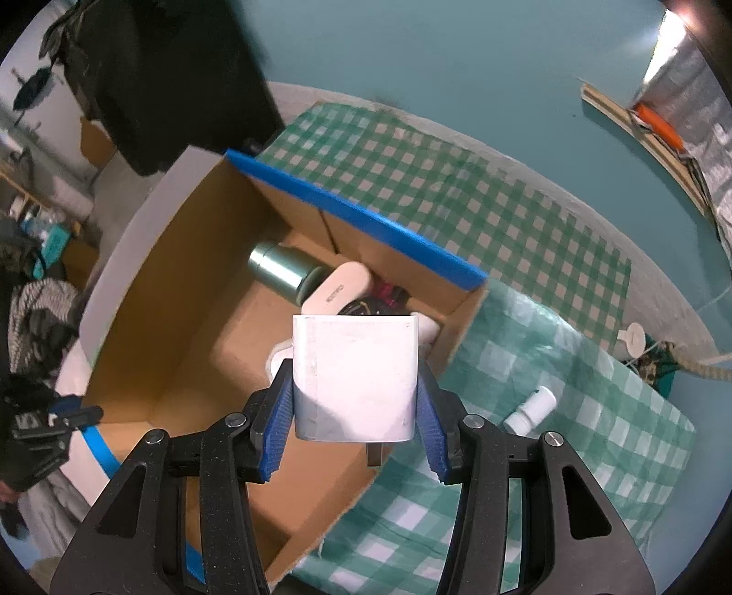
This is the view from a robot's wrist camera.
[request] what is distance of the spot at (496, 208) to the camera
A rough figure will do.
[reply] 63 centimeters
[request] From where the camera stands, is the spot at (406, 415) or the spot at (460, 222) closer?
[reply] the spot at (406, 415)
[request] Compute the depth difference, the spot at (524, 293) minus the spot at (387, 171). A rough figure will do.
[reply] -14 centimeters
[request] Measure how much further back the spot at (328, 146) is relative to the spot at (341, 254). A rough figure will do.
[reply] 49 centimeters
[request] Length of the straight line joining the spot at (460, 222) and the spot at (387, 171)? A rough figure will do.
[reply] 25 centimeters
